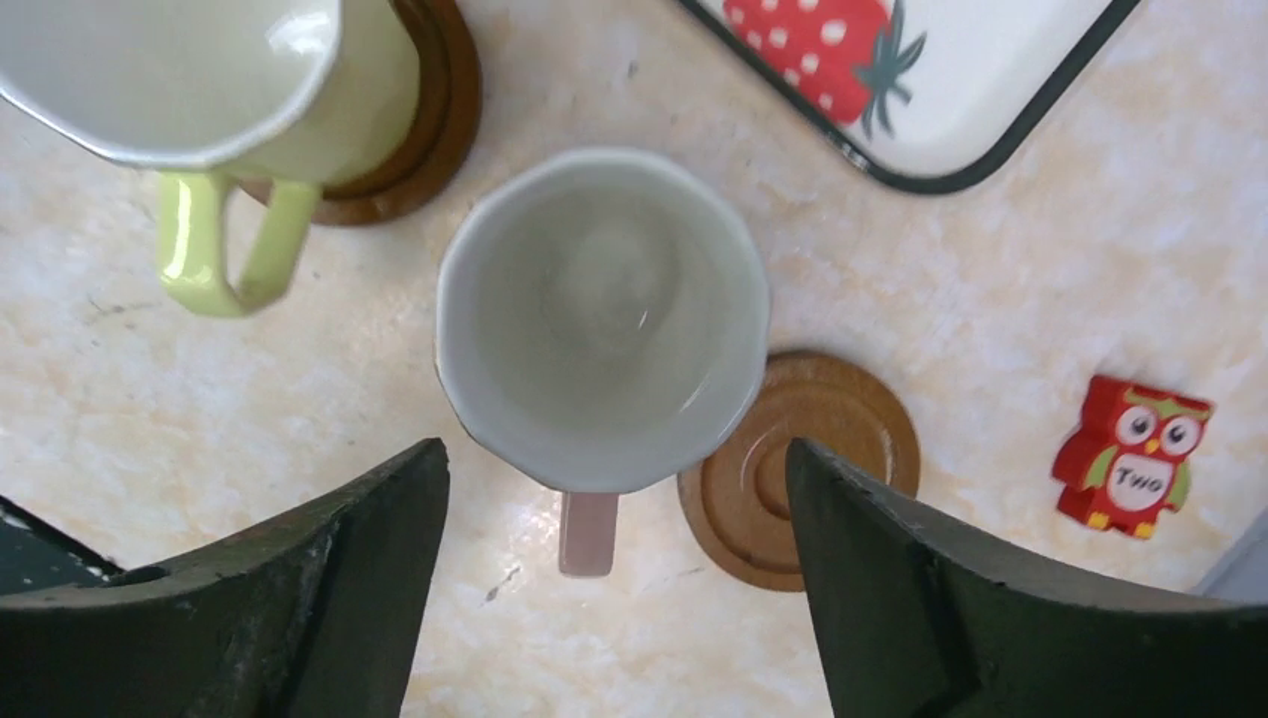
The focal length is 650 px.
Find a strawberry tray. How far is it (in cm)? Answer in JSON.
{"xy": [926, 81], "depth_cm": 26.8}
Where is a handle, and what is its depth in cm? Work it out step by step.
Position in the image: (588, 515)
Opposite edges: (561, 533), (613, 536)
Apparent size = sqrt((613 - 561)^2 + (536 - 533)^2) = 52 px
Physical size: about 1.5 cm
Depth = focal length * physical size / apparent size = 650 * 1.5 / 52 = 18.8 cm
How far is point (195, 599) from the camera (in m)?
0.062
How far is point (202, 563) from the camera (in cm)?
7.8
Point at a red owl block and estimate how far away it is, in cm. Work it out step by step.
Position in the image: (1120, 464)
Opposite edges: (1105, 528), (1148, 388)
Apparent size = sqrt((1148 - 1105)^2 + (528 - 388)^2) = 146 px
Physical size: about 6.7 cm
Depth = focal length * physical size / apparent size = 650 * 6.7 / 146 = 29.8 cm
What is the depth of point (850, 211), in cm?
27.9
